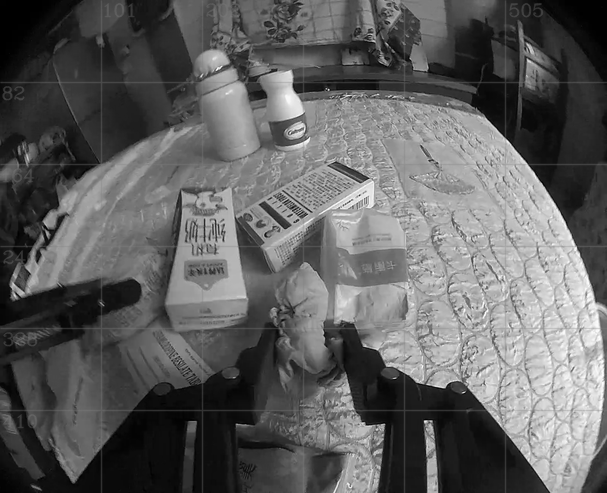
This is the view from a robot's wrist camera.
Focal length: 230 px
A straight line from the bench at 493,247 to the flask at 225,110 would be thirty-two centimetres long.
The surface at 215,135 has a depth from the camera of twenty-six centimetres.
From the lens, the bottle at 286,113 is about twenty-four centimetres away.
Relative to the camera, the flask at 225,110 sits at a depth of twenty-three centimetres.
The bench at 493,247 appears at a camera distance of fifteen centimetres.
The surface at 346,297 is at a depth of twelve centimetres.
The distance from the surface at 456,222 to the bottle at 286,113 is twenty-two centimetres.
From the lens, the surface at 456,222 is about seventeen centimetres away.
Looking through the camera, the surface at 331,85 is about one hundred centimetres away.
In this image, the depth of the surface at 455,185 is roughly nineteen centimetres.
